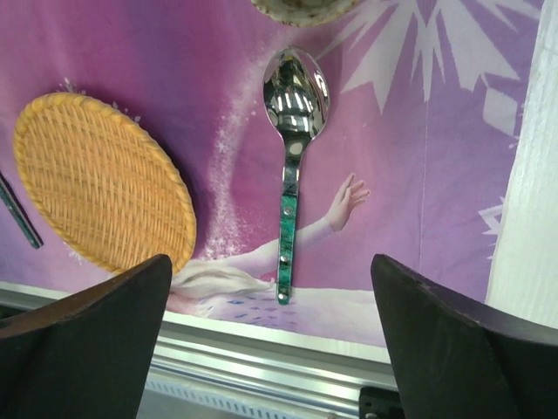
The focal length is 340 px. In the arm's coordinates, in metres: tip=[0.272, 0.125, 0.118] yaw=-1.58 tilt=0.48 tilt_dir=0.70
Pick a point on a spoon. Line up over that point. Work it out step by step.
Spoon: pixel (292, 175)
Spot straight below the gripper: (319, 172)
Error right in the picture ~ -0.019 m
Error up in the picture ~ -0.003 m
Picture right, in the arm's axes = (cos(yaw), sin(yaw)) = (cos(-1.58), sin(-1.58)) = (-0.009, -1.000)
Picture up, in the arm's axes = (-sin(yaw), cos(yaw)) = (1.000, -0.009)
Move = error right * picture right + error up * picture up = -0.019 * (-0.009, -1.000) + (-0.003) * (1.000, -0.009) = (-0.003, 0.019) m
New position = tip + move = (0.272, 0.125) + (-0.003, 0.019) = (0.269, 0.144) m
Length of the move = sqrt((-0.003)**2 + 0.019**2) = 0.019 m
Lined up before the move (within 0.02 m)? 0.019 < 0.02, so yes
